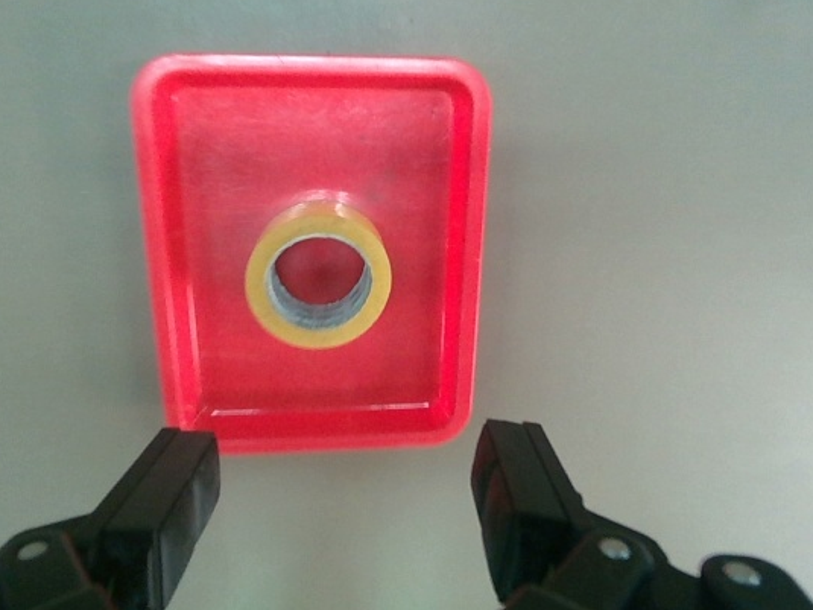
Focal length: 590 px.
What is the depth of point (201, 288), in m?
0.499
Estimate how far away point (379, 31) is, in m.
0.451
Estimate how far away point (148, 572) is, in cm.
13.9
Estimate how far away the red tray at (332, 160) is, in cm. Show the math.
Physical span ≈ 33.1 cm
Edge pixels: (311, 57), (311, 449)
Span in the image = 449 - 57 = 392 px
Depth = focal length · physical span / span in the image = 590 · 33.1 / 392 = 49.8 cm
